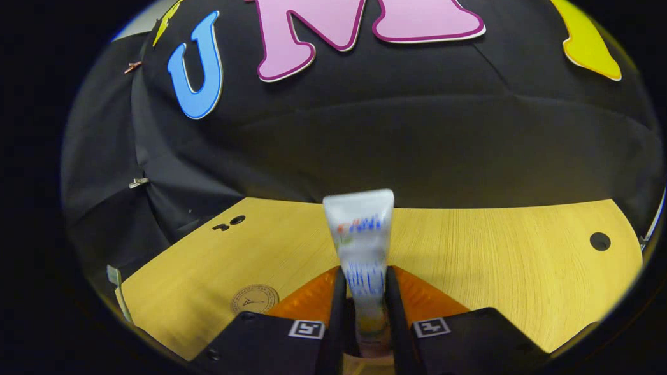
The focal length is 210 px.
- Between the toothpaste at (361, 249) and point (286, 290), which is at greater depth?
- Point (286, 290)
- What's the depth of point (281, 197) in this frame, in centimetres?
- 58.1 cm
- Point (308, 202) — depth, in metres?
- 0.536 m
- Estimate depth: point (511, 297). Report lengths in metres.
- 0.129 m
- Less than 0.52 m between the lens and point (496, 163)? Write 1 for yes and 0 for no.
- 1
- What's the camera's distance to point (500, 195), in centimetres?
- 26.6 cm
